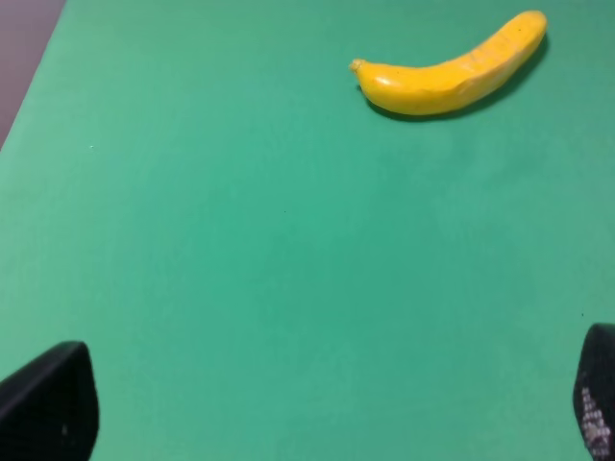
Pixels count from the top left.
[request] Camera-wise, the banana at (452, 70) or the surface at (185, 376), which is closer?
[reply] the surface at (185, 376)
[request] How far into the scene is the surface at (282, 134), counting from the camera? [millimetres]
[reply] 462 millimetres
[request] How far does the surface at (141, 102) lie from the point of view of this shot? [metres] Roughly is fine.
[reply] 0.48 metres
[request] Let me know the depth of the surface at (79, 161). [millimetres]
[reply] 447 millimetres
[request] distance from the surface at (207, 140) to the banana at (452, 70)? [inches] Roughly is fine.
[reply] 8 inches
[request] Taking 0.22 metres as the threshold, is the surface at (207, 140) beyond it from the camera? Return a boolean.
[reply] true
